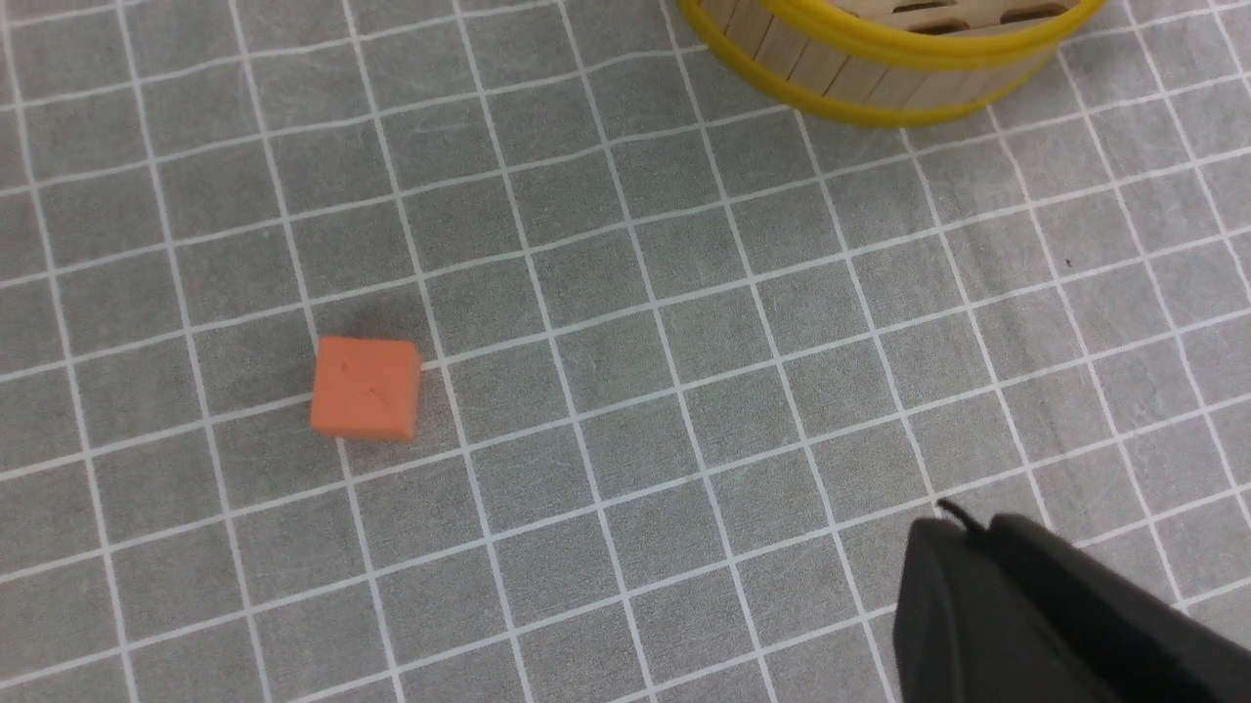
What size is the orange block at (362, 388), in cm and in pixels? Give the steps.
True span ≈ 4.0 cm
Edges: (313, 385), (418, 392)
Span in the image = √((418 - 313)² + (392 - 385)²) = 105 px
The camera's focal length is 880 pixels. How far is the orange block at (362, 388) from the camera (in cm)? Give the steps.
Distance from the camera = focal length · true span / span in the image = 880 · 4.0 / 105 = 33.5 cm
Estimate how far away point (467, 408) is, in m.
0.392
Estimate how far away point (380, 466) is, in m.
0.382
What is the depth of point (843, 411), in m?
0.415
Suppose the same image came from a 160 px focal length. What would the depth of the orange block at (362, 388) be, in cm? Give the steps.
Distance from the camera = focal length · true span / span in the image = 160 · 4.0 / 105 = 6.1 cm
